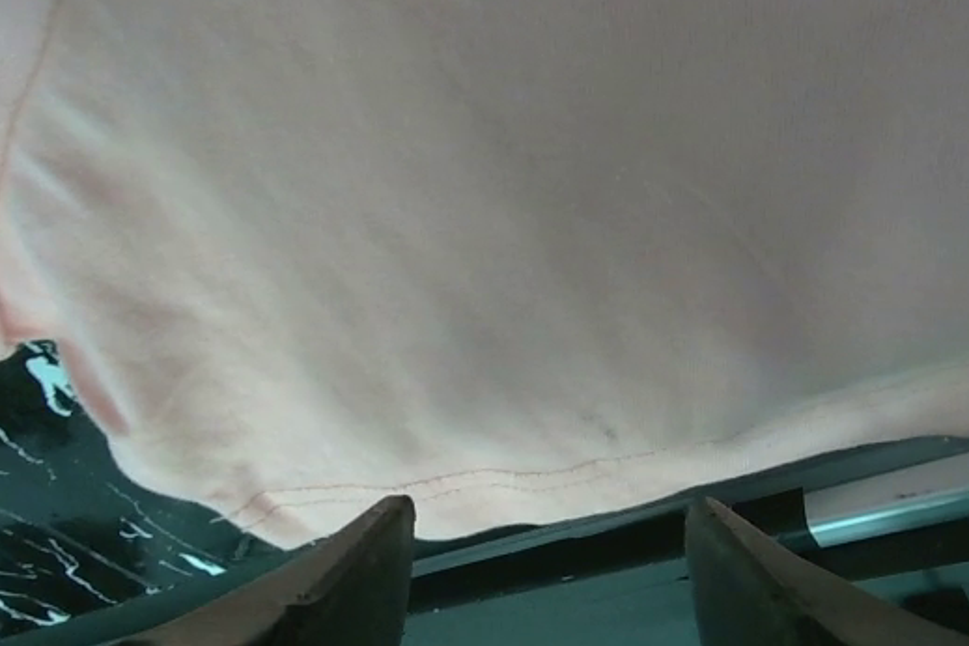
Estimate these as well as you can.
Does the sleeve lie on the left-hand or right-hand side of the gripper?
Answer:
left
What is the distance that the fingertips are from the pink cloth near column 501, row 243, in millimetres?
Answer:
56 mm
Tell me whether the jaws would still fall short of the sleeve once pushed 40 mm along their axis. (Y/N)
Answer:
N
